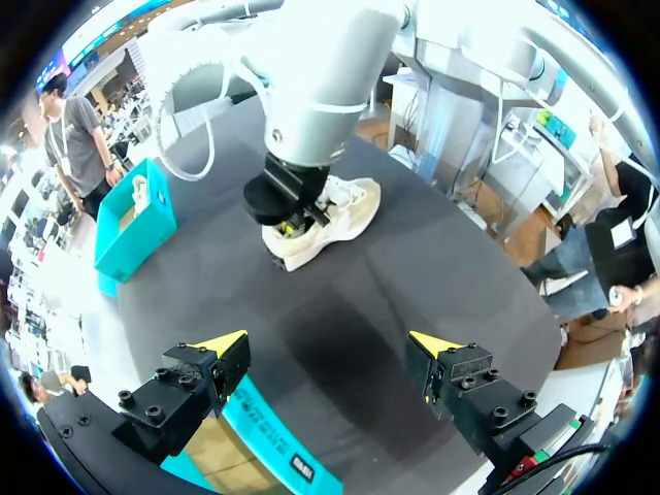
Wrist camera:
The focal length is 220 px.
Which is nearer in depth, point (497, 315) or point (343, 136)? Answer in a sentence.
That would be point (343, 136).
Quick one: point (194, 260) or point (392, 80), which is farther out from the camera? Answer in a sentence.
Point (392, 80) lies farther out.
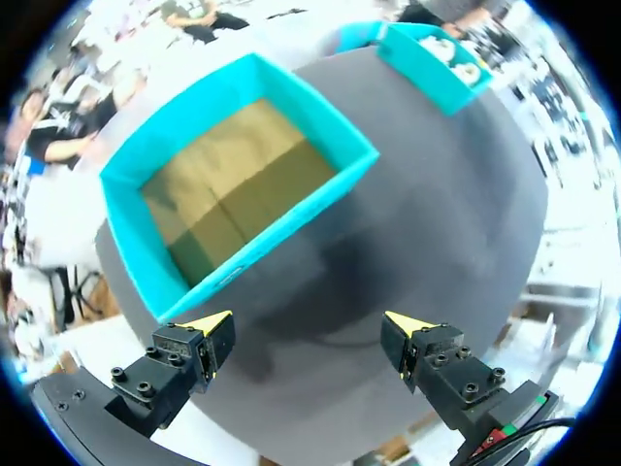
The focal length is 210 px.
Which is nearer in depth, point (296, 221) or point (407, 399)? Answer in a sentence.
That would be point (296, 221).
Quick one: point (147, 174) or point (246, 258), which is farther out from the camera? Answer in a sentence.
Point (147, 174) lies farther out.
